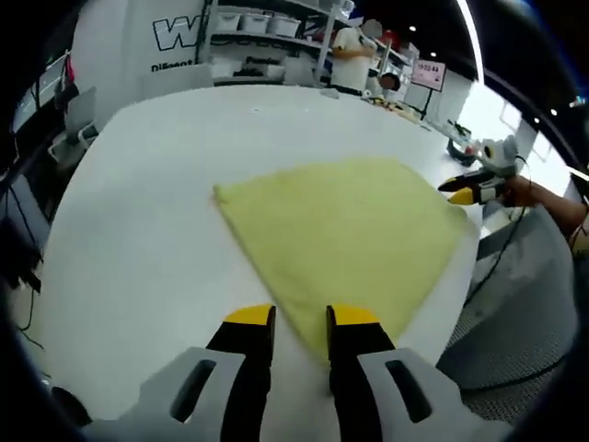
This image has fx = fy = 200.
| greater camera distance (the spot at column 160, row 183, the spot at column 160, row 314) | spot at column 160, row 183 |
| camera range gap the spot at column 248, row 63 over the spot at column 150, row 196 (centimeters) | 177.8 |
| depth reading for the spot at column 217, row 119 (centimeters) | 37.7 |
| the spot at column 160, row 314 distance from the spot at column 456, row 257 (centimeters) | 33.4 |
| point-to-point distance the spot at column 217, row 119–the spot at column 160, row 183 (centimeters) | 25.7 |
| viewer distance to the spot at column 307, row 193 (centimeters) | 22.8 |
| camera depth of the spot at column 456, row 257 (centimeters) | 20.2 |
